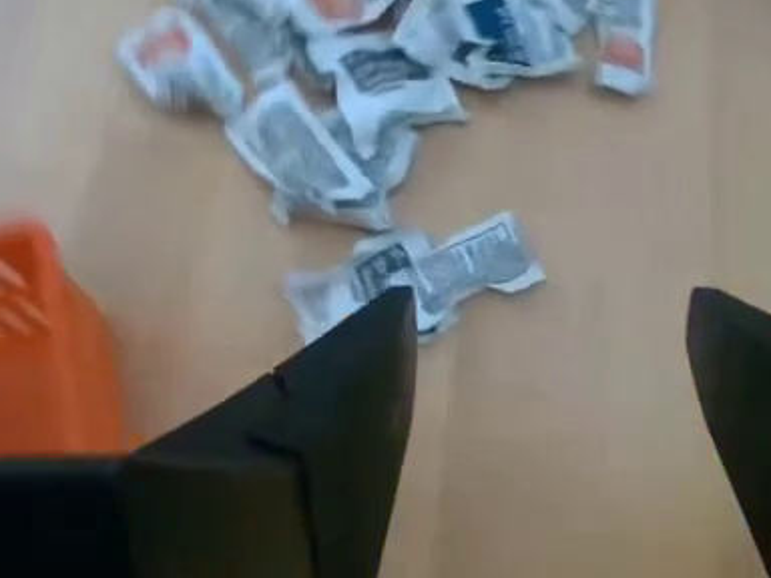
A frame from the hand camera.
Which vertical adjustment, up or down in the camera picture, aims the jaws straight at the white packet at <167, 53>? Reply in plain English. Per the wrist feed, pointing the jaws at the white packet at <167, 53> needs a move up.
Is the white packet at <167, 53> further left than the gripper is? Yes.
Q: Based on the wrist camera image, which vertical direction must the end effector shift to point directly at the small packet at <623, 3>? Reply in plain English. Per the wrist feed, pointing the jaws at the small packet at <623, 3> needs a move up.
